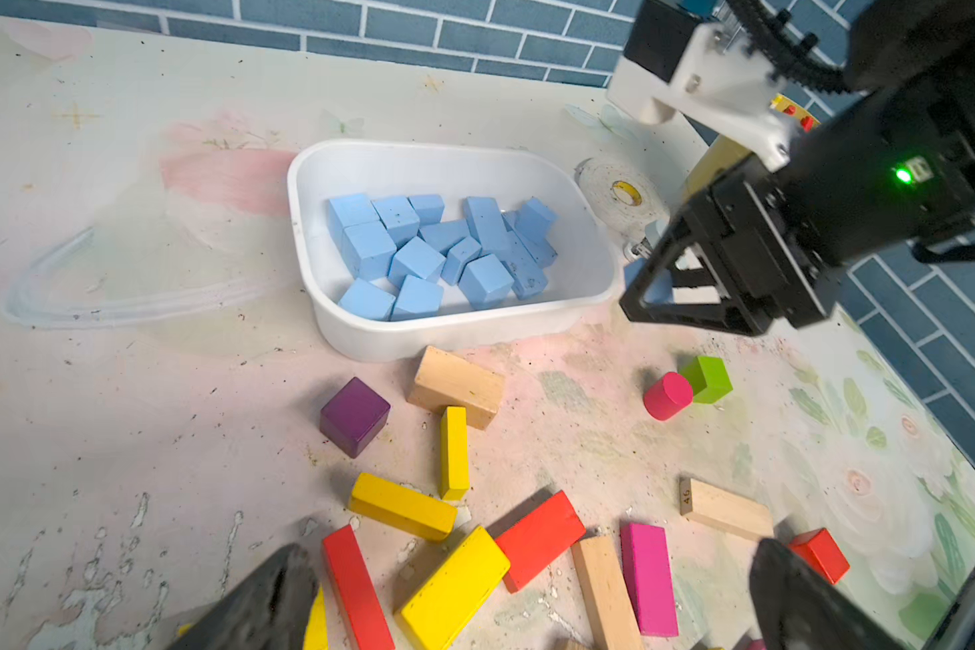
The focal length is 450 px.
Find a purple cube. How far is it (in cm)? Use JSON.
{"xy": [353, 415], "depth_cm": 26.8}
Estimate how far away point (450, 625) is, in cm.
22.9
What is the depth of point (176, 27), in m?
0.44
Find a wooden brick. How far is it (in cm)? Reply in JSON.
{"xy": [452, 381], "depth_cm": 30.4}
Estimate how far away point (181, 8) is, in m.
0.43
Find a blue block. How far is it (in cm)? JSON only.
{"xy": [367, 300], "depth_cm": 31.3}
